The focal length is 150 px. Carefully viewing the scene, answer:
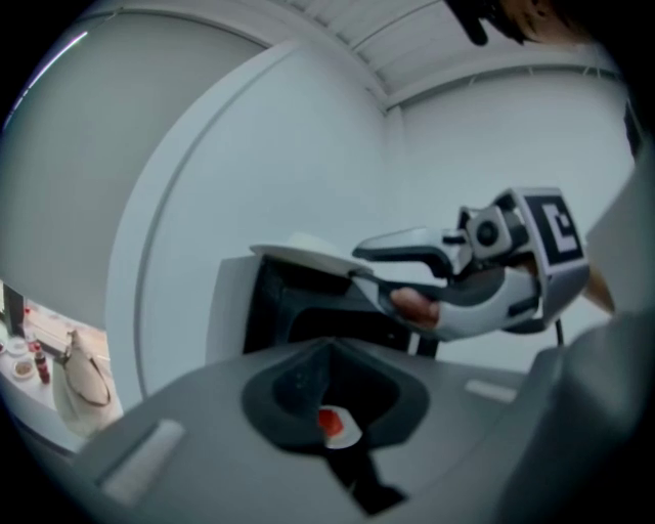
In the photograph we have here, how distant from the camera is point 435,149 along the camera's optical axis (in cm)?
73.5

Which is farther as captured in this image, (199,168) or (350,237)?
(350,237)

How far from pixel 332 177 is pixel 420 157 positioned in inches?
26.37

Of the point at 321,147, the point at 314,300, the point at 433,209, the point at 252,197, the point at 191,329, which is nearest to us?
the point at 314,300

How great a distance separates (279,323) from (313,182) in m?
0.593

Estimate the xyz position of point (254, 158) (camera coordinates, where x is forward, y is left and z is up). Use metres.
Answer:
(0.423, 0.249, 0.344)

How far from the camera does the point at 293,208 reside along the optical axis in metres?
0.518

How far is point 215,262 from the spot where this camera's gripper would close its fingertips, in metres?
0.413

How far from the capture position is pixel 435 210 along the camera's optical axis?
690 millimetres

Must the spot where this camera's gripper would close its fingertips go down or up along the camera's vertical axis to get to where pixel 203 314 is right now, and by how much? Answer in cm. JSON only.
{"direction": "down", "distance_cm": 9.0}

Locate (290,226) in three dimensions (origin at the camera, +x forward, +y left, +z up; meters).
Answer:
(0.511, 0.136, 0.121)

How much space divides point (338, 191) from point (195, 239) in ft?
1.873

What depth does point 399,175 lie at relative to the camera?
2.856 ft

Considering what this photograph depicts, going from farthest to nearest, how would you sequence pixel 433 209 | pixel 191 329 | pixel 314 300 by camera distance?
pixel 433 209, pixel 191 329, pixel 314 300

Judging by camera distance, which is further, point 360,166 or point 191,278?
point 360,166

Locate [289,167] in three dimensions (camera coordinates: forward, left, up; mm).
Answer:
(505, 150, 348)

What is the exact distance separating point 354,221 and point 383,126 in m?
1.031

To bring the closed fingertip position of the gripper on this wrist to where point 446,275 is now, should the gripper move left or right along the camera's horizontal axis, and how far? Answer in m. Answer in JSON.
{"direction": "right", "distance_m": 0.114}

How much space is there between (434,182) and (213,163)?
1.016m

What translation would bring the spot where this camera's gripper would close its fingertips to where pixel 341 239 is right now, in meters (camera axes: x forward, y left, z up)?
(0.552, -0.042, 0.149)

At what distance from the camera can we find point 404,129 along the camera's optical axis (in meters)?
0.921

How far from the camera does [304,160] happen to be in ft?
1.790

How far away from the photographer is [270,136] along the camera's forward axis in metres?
0.452

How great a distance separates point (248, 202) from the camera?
16.58 inches

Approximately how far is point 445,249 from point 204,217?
0.516 metres

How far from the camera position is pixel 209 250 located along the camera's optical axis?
0.356 meters
